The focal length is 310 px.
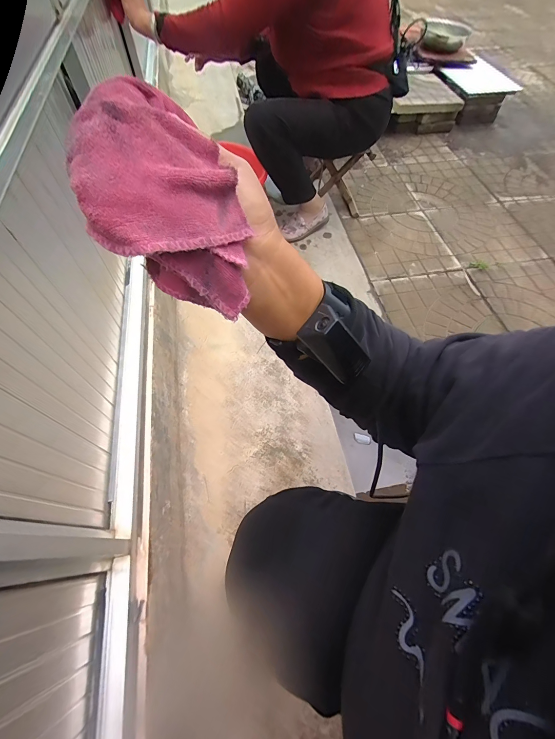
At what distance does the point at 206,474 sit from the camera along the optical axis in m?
0.702

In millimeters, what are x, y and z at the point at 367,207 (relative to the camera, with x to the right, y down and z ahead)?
(461, -829, 1570)

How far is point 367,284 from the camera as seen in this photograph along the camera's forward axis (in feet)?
4.151

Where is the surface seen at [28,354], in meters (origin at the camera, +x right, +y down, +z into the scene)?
(-0.283, -0.017, 0.350)

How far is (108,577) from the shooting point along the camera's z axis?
43.9cm

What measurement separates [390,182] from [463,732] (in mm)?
2044

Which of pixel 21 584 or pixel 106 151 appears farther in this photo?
pixel 21 584

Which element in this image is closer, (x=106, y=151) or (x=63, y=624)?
(x=106, y=151)

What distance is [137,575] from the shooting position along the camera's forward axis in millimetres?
464

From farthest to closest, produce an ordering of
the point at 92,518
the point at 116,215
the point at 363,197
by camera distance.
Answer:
the point at 363,197 > the point at 92,518 > the point at 116,215

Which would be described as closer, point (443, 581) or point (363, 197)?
point (443, 581)

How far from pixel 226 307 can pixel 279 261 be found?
5.5cm

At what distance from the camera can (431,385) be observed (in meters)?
0.256

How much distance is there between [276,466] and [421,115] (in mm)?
2493

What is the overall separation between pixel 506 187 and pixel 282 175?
1.645 meters

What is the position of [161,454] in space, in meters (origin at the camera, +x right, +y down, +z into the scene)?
(-0.227, 0.167, 0.598)

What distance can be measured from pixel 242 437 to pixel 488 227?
5.588 ft

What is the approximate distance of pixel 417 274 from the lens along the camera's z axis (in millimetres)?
1323

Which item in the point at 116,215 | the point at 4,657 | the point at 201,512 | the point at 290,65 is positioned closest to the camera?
the point at 116,215

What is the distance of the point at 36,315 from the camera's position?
375 millimetres

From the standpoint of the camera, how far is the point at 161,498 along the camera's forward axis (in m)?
0.565

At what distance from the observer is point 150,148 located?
6.83 inches

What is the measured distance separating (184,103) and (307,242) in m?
1.207
